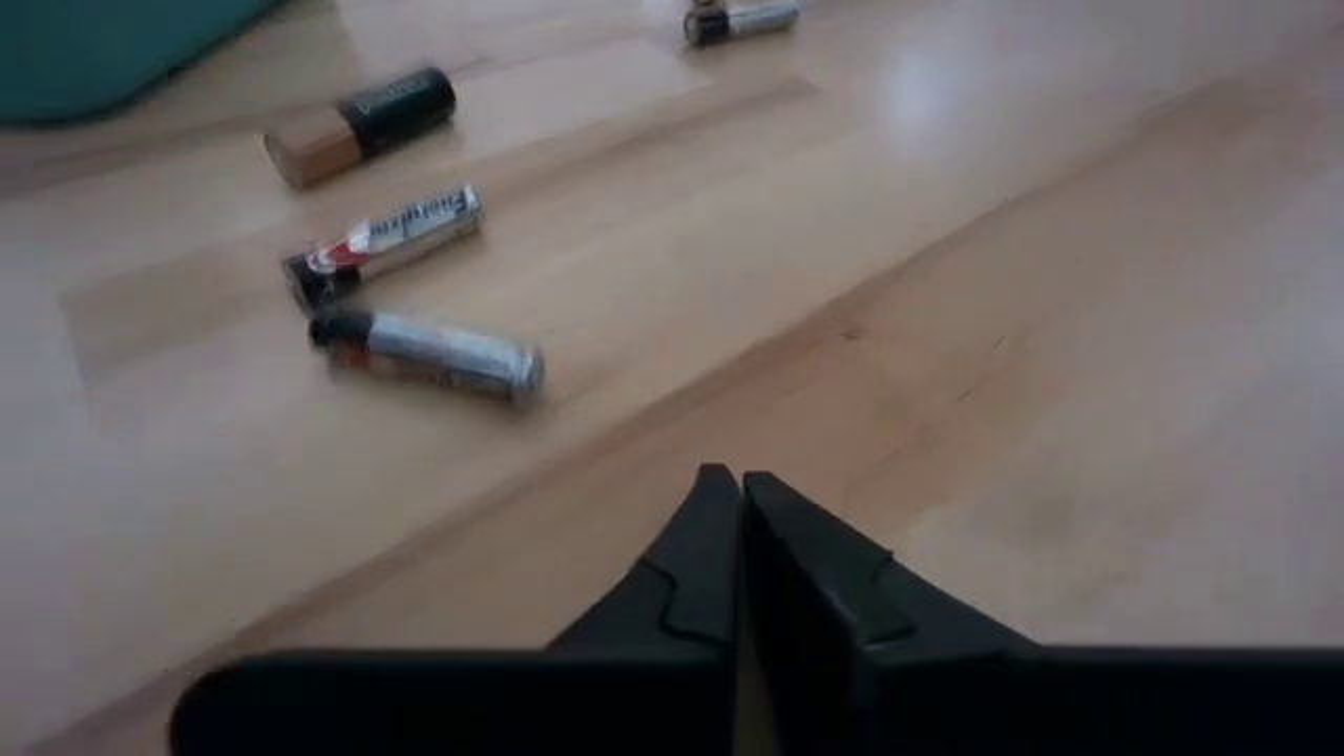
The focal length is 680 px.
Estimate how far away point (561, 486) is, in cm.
10.8
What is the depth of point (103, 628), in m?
0.090
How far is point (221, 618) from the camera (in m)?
0.092
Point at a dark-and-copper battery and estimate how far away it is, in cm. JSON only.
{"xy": [374, 118], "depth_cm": 16.2}
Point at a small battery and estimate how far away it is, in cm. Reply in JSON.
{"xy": [393, 240], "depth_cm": 13.9}
